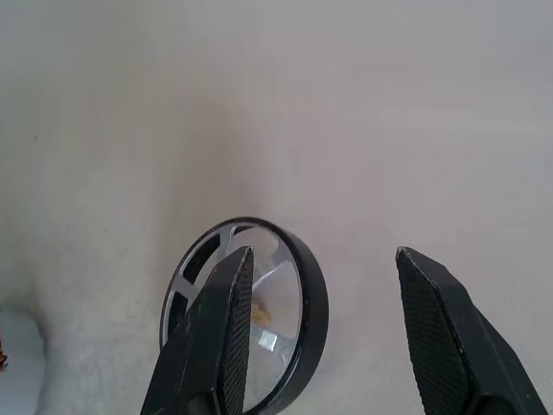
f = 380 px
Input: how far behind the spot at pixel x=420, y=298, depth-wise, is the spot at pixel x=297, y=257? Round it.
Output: 2 inches
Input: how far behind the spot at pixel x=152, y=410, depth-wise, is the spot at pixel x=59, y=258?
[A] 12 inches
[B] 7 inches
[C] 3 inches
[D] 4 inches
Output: B
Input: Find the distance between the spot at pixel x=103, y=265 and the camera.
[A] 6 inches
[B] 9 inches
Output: B
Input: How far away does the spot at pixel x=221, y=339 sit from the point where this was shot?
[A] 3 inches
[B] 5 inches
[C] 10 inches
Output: A
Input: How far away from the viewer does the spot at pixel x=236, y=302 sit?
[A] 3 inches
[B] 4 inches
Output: A
